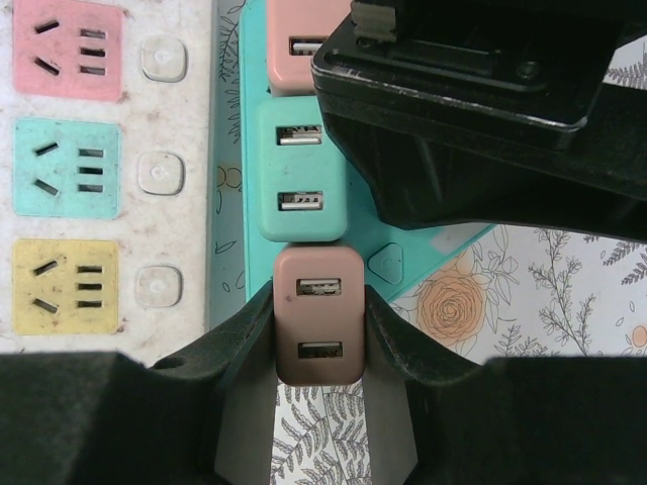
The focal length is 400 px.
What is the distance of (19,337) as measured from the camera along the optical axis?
0.138m

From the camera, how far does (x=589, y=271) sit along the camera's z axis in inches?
9.02

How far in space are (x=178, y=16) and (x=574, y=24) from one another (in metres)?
0.132

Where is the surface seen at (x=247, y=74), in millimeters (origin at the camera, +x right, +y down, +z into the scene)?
(-29, -62, 148)

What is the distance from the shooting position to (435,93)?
68 mm

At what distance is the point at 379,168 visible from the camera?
0.376 feet

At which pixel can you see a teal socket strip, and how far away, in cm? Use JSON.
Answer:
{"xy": [389, 266], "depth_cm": 15.6}

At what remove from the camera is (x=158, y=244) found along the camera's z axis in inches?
5.80

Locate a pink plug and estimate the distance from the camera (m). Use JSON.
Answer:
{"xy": [304, 40], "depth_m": 0.108}

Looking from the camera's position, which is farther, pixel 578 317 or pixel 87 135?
pixel 578 317

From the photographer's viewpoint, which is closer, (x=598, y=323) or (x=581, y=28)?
(x=581, y=28)

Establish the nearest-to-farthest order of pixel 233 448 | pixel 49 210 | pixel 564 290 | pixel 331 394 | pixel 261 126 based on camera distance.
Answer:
pixel 233 448 < pixel 261 126 < pixel 49 210 < pixel 331 394 < pixel 564 290

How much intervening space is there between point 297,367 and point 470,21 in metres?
0.092

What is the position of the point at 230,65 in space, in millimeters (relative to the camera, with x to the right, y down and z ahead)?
(-43, -80, 179)

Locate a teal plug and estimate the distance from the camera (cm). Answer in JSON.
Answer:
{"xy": [300, 166], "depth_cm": 10.7}

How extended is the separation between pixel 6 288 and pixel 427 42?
0.505ft

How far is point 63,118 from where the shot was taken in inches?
5.46

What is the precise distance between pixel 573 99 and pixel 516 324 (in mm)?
185

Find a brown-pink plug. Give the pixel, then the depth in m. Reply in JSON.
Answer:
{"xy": [319, 318], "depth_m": 0.111}

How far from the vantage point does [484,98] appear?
65 millimetres

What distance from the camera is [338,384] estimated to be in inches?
4.45
